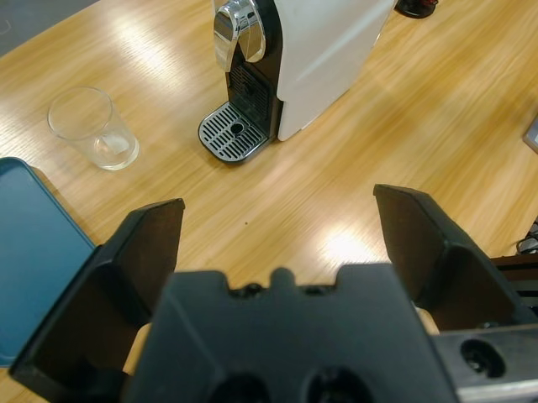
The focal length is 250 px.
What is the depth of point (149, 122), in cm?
37.5
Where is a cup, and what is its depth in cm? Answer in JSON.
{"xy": [82, 117], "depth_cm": 32.1}
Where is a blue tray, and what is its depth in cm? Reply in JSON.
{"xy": [44, 247], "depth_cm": 31.5}
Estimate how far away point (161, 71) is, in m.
0.400
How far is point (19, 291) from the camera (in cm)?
30.0
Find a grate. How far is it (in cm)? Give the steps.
Location: (227, 133)
Edges: (208, 116), (251, 155)
Size in pixels = √((251 - 208)² + (155 - 116)²) = 58 px
Real size ≈ 8.4 cm
Depth = focal length × real size / size in pixels = 250 × 8.4 / 58 = 36.2 cm
